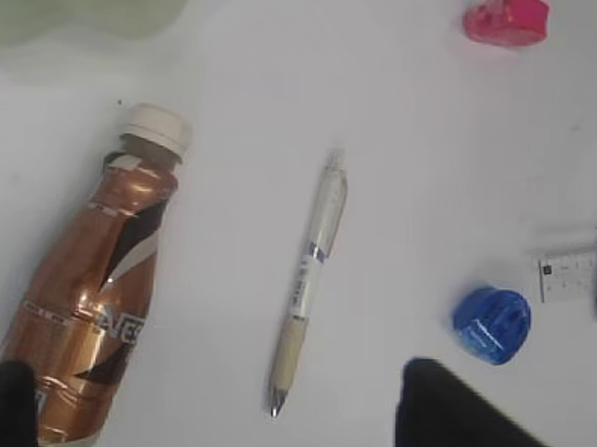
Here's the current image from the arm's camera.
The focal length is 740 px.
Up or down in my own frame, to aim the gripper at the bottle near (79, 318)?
down
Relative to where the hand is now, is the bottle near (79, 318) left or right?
left
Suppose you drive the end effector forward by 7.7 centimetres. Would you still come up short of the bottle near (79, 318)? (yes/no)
yes
